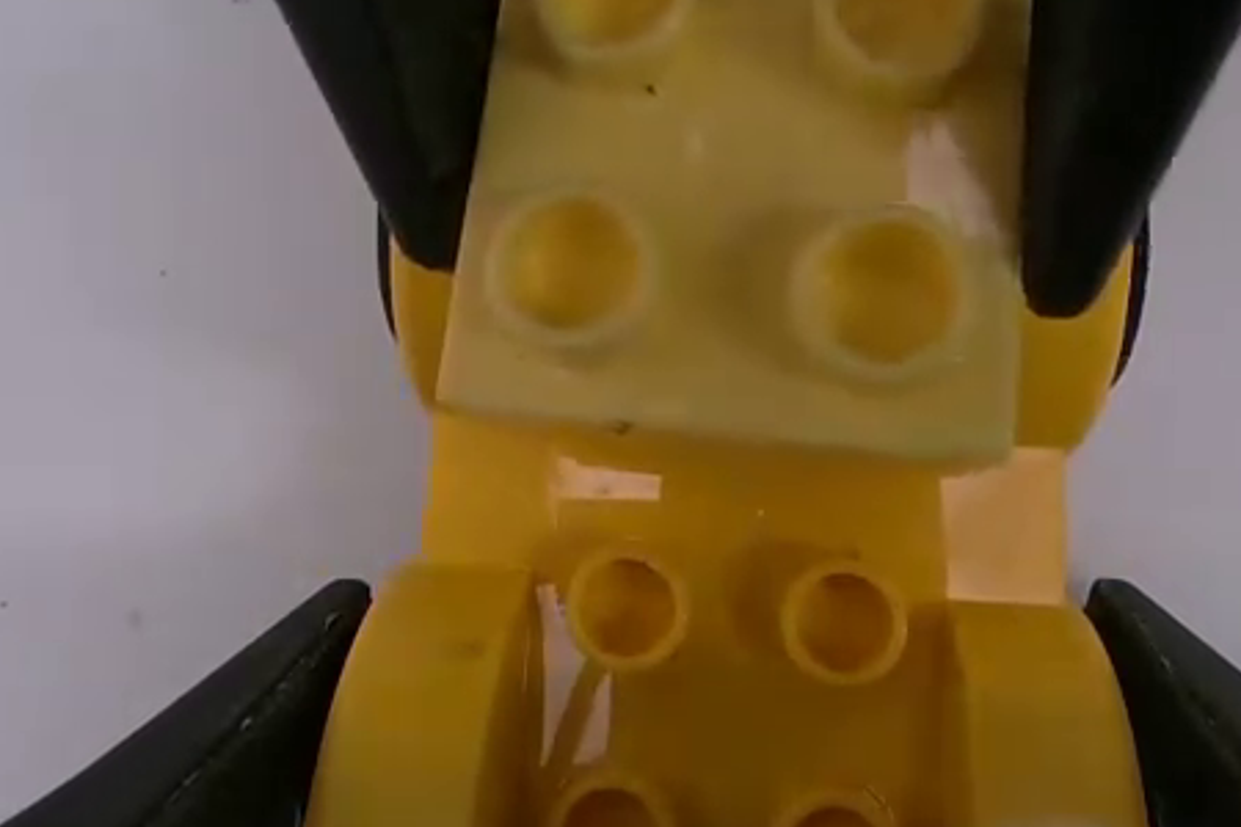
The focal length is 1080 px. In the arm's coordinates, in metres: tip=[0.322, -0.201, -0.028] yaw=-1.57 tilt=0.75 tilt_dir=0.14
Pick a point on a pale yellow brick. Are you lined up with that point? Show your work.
Pale yellow brick: pixel (726, 152)
Going straight down, the gripper lands at: (725, 640)
Offset right in the image ≈ 0.005 m
Offset up in the image ≈ 0.030 m
Image right, in the arm's axes = (cos(yaw), sin(yaw)) = (cos(-1.57), sin(-1.57)) = (0.001, -1.000)
Image up, in the arm's axes = (-sin(yaw), cos(yaw)) = (1.000, 0.001)
Move = offset right · image right + offset up · image up = 0.005 · (0.001, -1.000) + 0.030 · (1.000, 0.001) = (0.030, -0.005) m
Goal = tip + move = (0.322, -0.201) + (0.030, -0.005) = (0.352, -0.206) m
Length of the move = √(0.030² + (-0.005)²) = 0.030 m
Lined up (within 0.02 m)? 0.030 ≥ 0.02, so no
